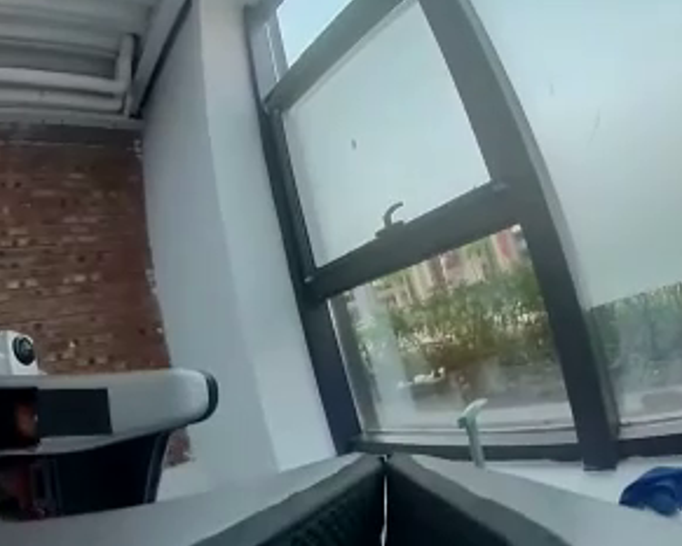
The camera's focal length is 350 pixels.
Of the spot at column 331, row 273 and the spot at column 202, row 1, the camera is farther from the spot at column 202, row 1.
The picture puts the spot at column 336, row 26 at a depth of 1.21 metres.
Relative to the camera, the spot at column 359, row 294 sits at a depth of 1.30 metres.
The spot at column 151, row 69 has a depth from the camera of 2.00 metres.
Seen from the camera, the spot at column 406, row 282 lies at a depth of 1.14 metres.
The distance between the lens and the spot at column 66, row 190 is 1.90 metres.
